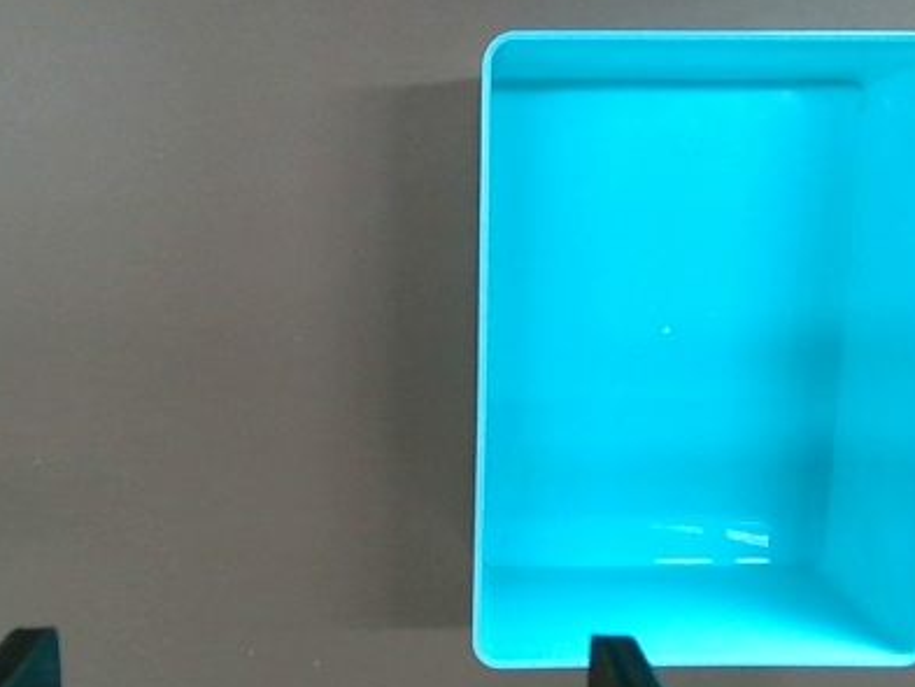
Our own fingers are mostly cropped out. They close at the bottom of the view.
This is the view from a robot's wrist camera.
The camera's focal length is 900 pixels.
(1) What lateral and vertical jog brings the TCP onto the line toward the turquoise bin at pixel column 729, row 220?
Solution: Right: 21.2 centimetres, up: 8.0 centimetres
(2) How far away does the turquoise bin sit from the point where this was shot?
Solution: Around 52.5 centimetres
